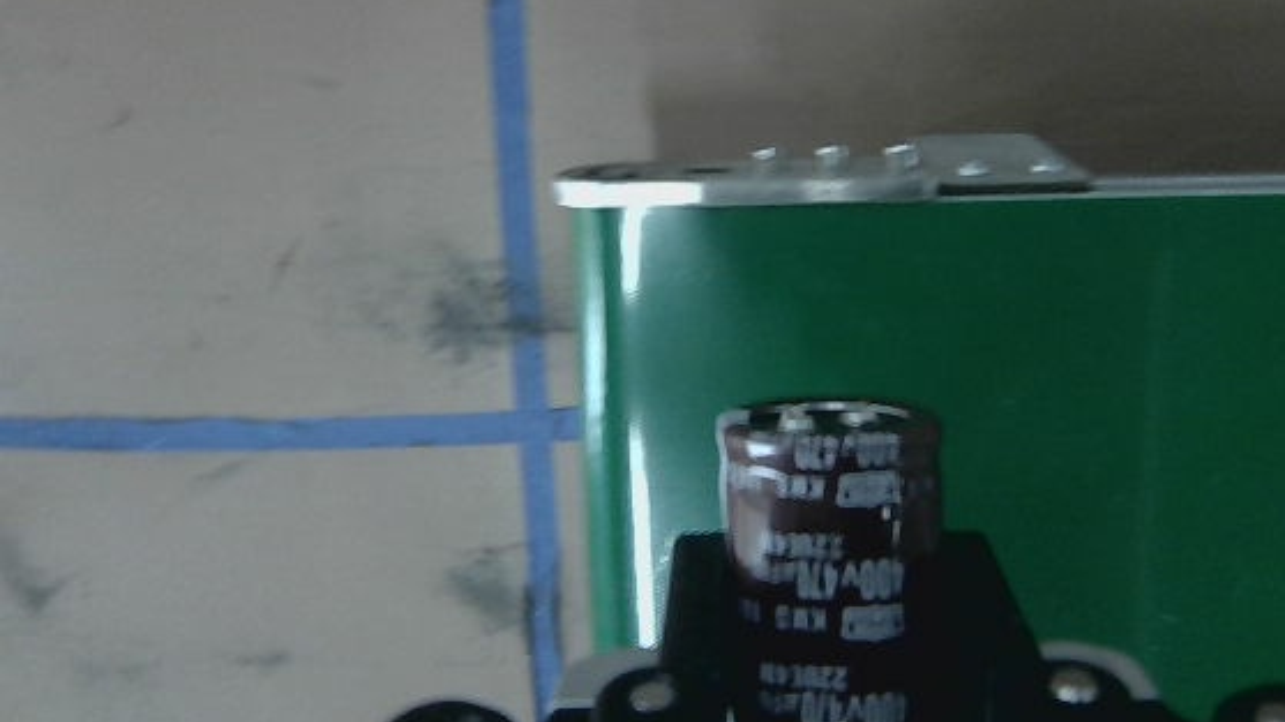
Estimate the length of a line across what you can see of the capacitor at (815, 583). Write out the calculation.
Actual size ≈ 2.4 cm
Edge pixels: (732, 586), (940, 579)
Size in the image = √((940 - 732)² + (586 - 579)²) = 208 px
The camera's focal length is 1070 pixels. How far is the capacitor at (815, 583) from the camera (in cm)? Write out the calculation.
Distance = focal length · actual size / size in the image = 1070 · 2.4 / 208 = 12.3 cm
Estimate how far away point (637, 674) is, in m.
0.115
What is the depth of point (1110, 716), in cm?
10.8
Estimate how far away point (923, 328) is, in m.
0.241
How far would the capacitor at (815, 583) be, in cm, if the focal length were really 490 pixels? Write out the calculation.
Distance = focal length · actual size / size in the image = 490 · 2.4 / 208 = 5.7 cm
